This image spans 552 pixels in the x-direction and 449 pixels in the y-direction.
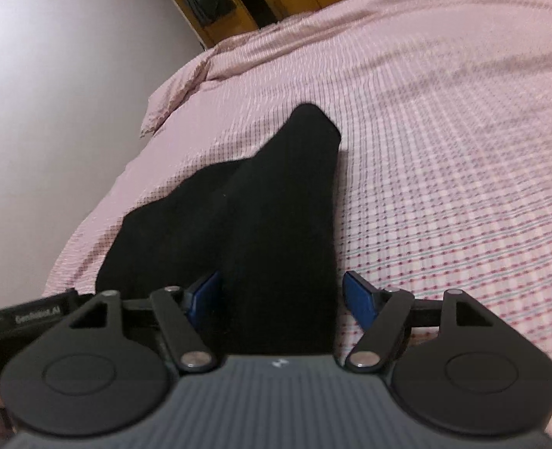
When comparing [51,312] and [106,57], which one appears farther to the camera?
[106,57]

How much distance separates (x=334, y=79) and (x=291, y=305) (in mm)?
325

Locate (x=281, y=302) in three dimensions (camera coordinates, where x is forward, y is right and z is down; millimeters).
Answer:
(130, 2, 36)

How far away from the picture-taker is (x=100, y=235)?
15.87 inches

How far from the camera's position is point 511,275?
4.01 inches

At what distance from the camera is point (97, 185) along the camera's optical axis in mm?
1579

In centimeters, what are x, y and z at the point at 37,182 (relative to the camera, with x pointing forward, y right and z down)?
(120.4, -136.2, -21.5)

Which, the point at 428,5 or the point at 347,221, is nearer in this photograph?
the point at 347,221

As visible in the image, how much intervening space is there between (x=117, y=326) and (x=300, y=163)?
142 millimetres

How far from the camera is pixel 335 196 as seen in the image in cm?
20.9

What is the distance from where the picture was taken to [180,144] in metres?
0.57

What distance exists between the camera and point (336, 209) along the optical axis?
199 mm

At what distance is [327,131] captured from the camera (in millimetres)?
210

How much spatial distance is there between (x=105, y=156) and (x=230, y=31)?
1925mm

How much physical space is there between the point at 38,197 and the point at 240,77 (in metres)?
1.35

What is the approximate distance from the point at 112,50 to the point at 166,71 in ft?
2.05

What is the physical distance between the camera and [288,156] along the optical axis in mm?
179

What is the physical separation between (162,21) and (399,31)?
2919mm

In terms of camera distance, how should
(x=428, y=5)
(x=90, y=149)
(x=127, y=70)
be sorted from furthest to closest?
(x=127, y=70) > (x=90, y=149) > (x=428, y=5)

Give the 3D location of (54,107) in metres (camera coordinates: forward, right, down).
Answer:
(1.311, -1.423, -0.719)

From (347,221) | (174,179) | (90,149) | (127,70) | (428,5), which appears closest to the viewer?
(347,221)

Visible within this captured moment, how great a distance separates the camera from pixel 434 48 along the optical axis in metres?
0.28
